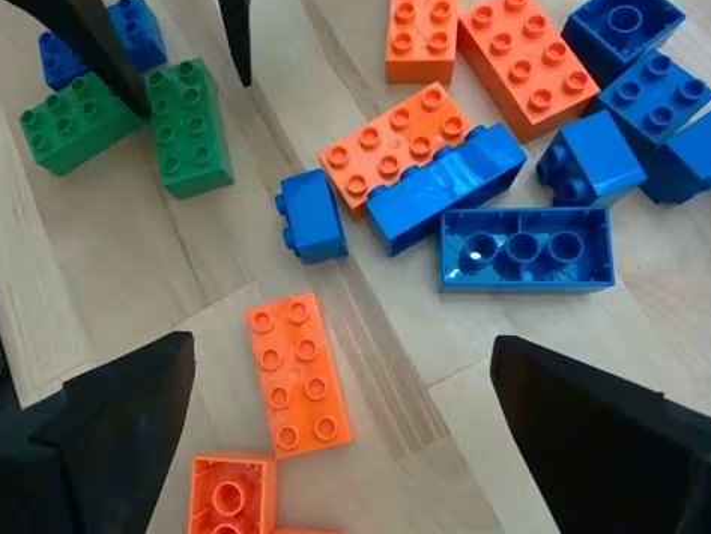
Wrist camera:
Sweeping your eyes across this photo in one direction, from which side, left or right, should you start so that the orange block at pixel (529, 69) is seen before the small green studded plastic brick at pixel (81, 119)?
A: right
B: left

A

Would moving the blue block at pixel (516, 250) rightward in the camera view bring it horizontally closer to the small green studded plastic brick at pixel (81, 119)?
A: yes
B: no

B

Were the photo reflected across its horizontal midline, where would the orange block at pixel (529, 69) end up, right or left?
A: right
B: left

A

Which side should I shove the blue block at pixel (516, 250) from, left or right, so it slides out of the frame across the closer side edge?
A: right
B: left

B

